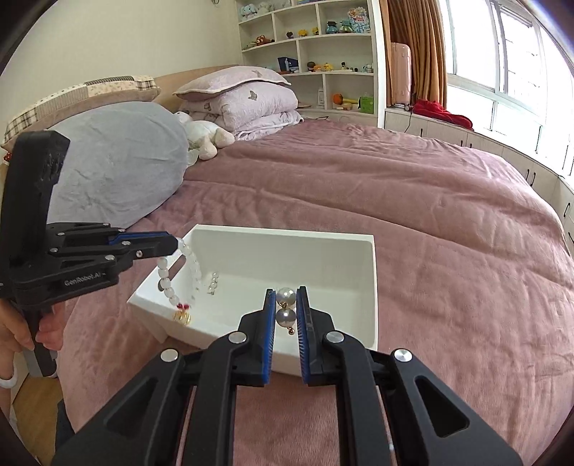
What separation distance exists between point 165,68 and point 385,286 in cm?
164.1

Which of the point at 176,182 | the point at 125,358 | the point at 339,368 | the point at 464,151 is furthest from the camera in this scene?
the point at 464,151

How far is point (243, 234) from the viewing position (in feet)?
1.080

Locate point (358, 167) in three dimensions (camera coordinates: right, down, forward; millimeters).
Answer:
(217, -215, 623)

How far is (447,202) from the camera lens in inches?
17.41

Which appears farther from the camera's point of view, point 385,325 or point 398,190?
point 398,190

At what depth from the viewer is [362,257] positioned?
29.3 cm

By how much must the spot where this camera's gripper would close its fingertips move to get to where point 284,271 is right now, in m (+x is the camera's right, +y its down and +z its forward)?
(-0.005, 0.016, 0.218)

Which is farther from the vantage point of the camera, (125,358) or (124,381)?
(125,358)

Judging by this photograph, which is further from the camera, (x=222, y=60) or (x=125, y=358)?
(x=222, y=60)

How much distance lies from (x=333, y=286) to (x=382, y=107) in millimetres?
1574

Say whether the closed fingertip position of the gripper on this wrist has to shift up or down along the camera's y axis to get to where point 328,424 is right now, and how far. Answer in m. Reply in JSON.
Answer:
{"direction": "down", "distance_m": 0.171}

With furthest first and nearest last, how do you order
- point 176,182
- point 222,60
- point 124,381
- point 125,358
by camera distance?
1. point 222,60
2. point 176,182
3. point 125,358
4. point 124,381

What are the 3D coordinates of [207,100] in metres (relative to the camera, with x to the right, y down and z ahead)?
(-0.428, -0.741, 0.955)

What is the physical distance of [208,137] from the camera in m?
0.893

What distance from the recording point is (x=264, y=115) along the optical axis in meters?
1.095

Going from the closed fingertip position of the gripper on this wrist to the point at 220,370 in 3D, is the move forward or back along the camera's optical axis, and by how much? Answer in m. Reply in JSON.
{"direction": "back", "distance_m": 0.073}

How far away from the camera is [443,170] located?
1.754 ft

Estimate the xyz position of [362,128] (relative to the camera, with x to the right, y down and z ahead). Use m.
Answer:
(0.446, -0.653, 1.143)

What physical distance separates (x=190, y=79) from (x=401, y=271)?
166.6 centimetres

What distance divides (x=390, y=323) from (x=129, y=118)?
2.526 feet

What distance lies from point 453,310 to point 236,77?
1274 mm

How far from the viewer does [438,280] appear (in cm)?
30.9

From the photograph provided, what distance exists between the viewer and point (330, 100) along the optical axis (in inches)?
53.38

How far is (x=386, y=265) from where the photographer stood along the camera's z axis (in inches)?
13.92

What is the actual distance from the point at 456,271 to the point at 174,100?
1.643 m

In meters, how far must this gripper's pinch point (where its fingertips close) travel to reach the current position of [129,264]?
0.118
